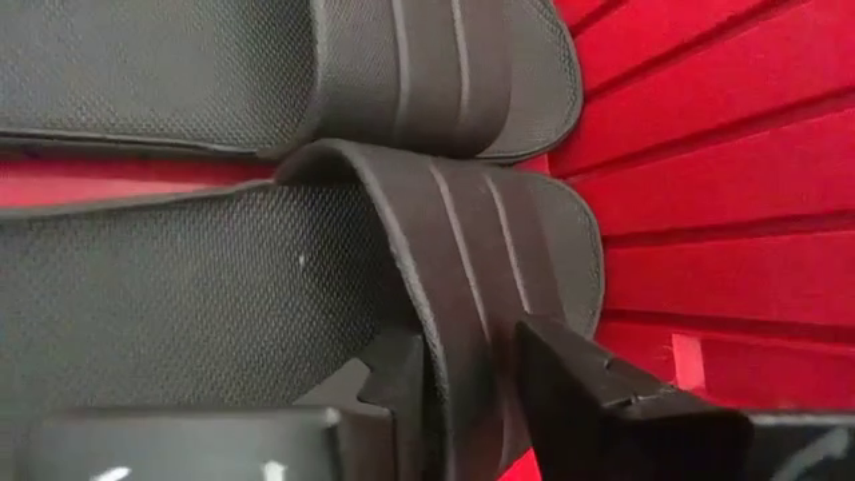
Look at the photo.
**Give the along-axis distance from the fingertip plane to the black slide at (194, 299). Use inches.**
0.6 inches.

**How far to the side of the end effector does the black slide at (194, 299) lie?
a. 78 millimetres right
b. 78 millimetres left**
b. 78 millimetres left

